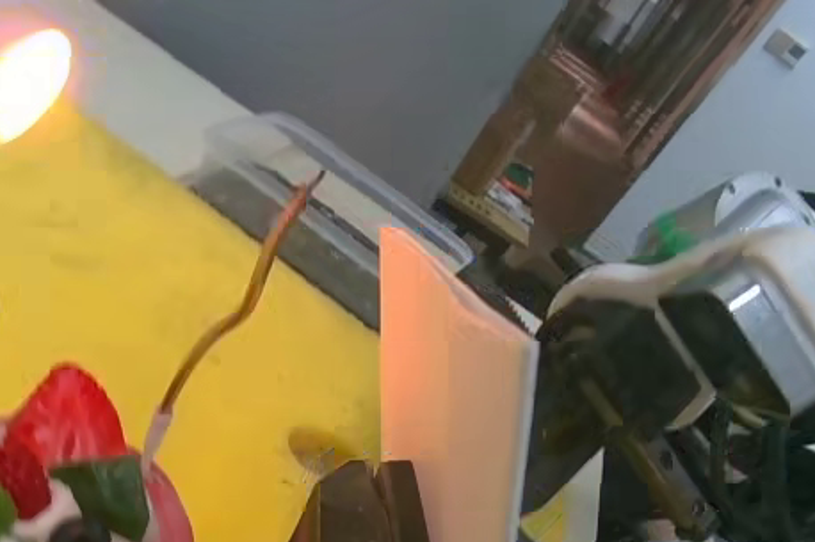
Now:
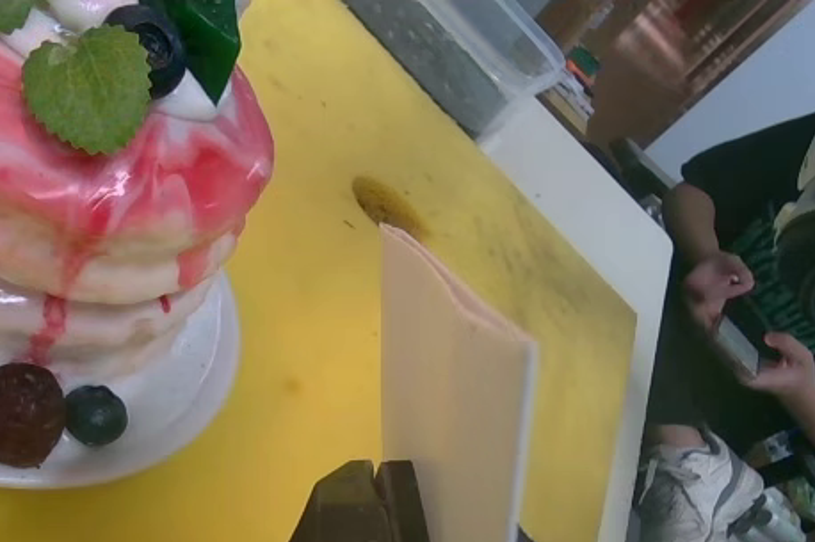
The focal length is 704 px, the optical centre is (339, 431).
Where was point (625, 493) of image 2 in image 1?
out of view
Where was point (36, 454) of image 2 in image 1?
out of view
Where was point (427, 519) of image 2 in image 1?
on the gripper
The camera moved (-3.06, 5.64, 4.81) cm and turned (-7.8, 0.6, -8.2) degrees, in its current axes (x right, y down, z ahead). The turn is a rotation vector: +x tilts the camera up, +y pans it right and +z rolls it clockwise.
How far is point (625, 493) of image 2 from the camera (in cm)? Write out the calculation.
Match in image 1: out of view, so can't triangulate
Depth by eye ≈ 34.5 cm
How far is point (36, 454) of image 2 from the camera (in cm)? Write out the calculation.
Match in image 1: out of view, so can't triangulate
Depth by eye ≈ 12.8 cm
